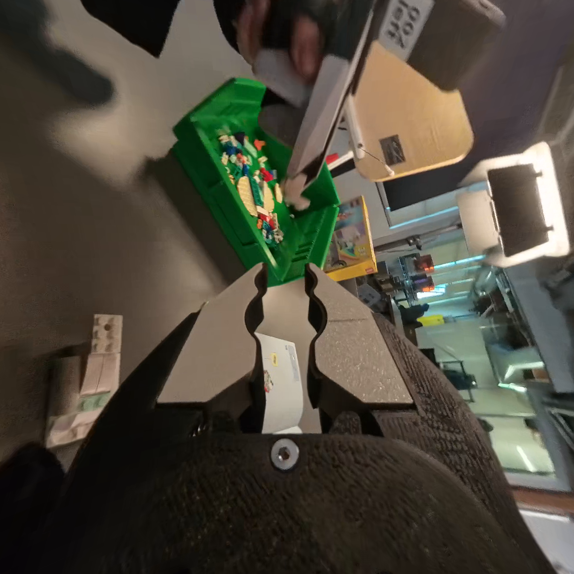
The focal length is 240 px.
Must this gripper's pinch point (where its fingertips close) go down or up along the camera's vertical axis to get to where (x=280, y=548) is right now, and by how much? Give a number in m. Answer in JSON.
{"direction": "down", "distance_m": 0.056}

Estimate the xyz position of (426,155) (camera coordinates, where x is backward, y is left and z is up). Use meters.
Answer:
(-0.513, -0.298, 0.279)

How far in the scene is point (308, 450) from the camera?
51 mm

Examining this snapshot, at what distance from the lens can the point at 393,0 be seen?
17.3 centimetres

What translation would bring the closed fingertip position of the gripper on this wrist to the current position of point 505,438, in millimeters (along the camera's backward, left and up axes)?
(-4452, -4188, -2904)

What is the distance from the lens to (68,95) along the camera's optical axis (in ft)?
0.61

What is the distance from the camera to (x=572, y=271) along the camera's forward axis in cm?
325.1

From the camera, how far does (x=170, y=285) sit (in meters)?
0.23

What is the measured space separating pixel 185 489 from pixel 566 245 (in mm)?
677

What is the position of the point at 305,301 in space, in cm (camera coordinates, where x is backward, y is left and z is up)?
(-50.0, -3.9, -3.0)

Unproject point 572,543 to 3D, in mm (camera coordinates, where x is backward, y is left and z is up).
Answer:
(-3790, -4491, -4030)

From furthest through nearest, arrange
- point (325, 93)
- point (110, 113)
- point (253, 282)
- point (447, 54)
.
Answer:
1. point (110, 113)
2. point (447, 54)
3. point (325, 93)
4. point (253, 282)

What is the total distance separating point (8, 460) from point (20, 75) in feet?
0.79

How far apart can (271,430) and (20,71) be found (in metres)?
0.39

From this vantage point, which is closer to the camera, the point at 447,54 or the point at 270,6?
the point at 270,6

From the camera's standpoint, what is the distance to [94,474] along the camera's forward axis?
51 millimetres

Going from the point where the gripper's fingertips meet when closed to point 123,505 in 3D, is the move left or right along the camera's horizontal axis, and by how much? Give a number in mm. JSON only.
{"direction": "left", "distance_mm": 29}

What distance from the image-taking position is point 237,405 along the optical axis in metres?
0.07

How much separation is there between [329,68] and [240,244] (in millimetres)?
202

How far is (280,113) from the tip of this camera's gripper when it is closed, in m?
0.12

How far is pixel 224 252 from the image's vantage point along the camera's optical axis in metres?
0.31

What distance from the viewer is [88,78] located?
0.20 metres

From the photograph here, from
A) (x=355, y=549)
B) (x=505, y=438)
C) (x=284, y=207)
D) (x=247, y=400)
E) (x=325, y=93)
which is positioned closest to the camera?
(x=355, y=549)

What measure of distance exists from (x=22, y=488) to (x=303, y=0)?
0.30 metres

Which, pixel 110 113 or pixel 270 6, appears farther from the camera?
pixel 110 113

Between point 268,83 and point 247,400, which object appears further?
point 268,83

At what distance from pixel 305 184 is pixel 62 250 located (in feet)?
0.56
